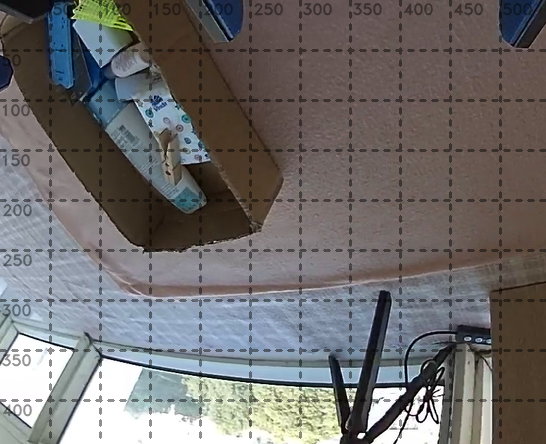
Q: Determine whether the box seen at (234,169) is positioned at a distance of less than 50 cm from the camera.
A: yes
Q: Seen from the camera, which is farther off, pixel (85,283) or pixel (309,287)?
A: pixel (85,283)
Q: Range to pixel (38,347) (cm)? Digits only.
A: 128.2
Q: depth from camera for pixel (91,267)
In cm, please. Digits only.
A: 68.4
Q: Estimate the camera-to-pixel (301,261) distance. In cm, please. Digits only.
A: 45.1
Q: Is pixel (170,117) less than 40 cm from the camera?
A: yes
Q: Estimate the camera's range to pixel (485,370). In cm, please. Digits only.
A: 46.0
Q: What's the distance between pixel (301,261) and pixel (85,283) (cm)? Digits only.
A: 49.9
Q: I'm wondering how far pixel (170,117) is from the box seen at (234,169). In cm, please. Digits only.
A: 6.5
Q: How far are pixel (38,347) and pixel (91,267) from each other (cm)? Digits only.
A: 87.8
